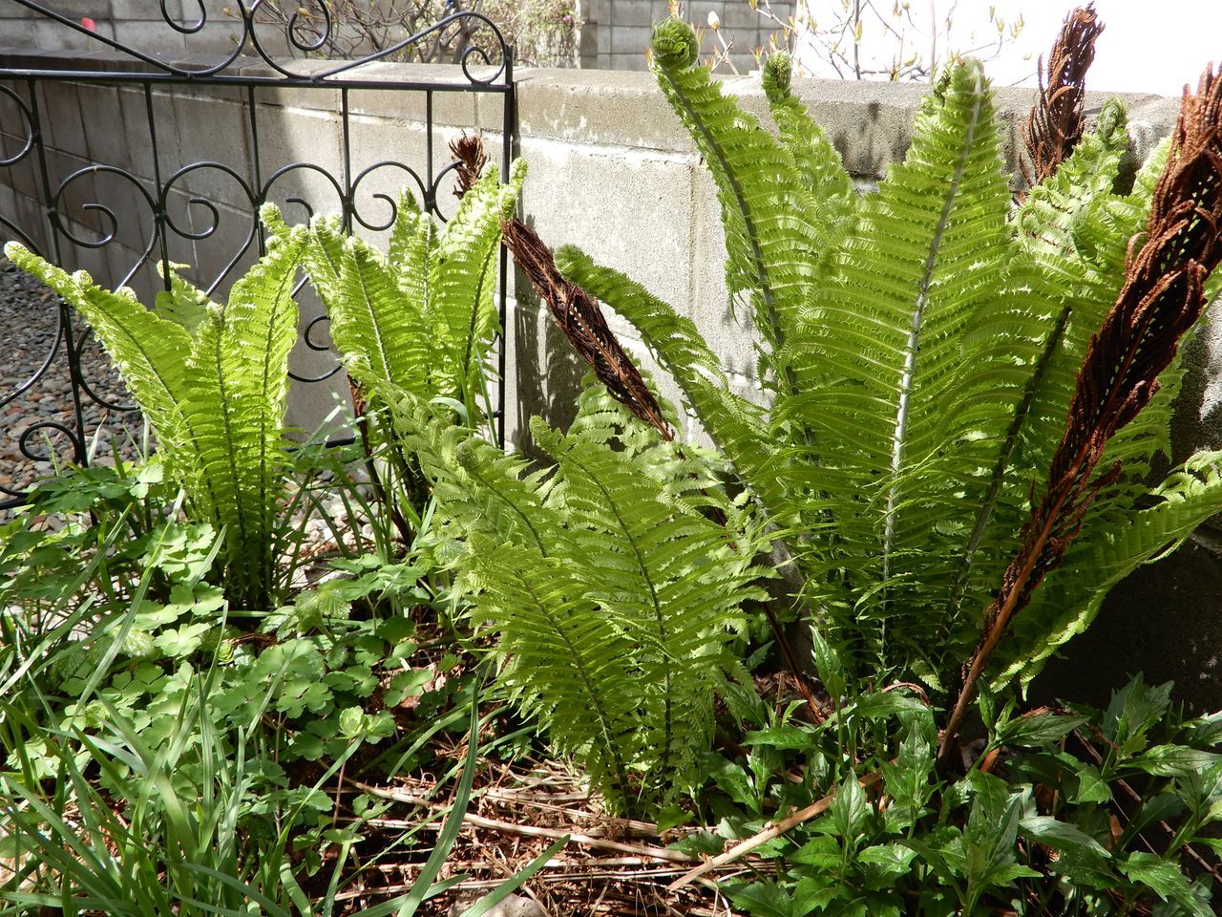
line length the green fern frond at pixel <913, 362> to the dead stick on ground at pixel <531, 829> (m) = 0.523
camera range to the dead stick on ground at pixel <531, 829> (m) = 1.135
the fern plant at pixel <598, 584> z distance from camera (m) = 1.006
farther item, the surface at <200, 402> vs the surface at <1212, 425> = surface at <200, 402>
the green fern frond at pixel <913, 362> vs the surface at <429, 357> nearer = green fern frond at pixel <913, 362>
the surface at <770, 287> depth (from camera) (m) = 1.051
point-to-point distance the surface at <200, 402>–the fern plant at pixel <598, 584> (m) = 0.590
